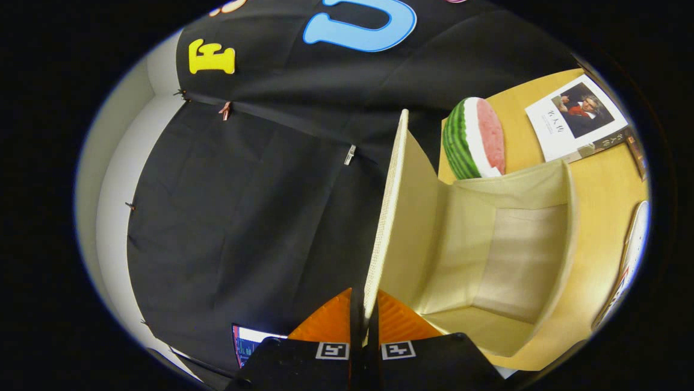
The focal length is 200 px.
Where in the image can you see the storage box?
[505,255]

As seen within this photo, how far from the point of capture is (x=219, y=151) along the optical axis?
812 mm

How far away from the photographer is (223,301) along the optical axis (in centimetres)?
67.9

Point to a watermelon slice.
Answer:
[474, 138]

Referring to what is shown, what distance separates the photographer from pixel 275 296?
0.765 m

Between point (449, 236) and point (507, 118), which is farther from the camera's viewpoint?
point (507, 118)

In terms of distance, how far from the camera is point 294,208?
87.6 cm

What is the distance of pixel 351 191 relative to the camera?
3.191 ft

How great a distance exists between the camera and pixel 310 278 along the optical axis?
0.832 metres

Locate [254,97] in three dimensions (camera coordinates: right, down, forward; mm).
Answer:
(-466, -562, 788)

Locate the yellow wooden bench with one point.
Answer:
(607, 196)

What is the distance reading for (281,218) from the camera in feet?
2.790

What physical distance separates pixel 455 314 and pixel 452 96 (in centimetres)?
76.1

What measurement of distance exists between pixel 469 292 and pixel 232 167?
101.3 centimetres

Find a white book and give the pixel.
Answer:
(576, 117)

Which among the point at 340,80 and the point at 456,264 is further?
the point at 340,80

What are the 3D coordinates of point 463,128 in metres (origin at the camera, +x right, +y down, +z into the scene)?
(0.259, -0.182, 0.368)

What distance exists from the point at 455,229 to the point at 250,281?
87.3cm

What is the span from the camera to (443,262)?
10.36 inches

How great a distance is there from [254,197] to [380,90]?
74.0 centimetres

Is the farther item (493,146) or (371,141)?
(371,141)
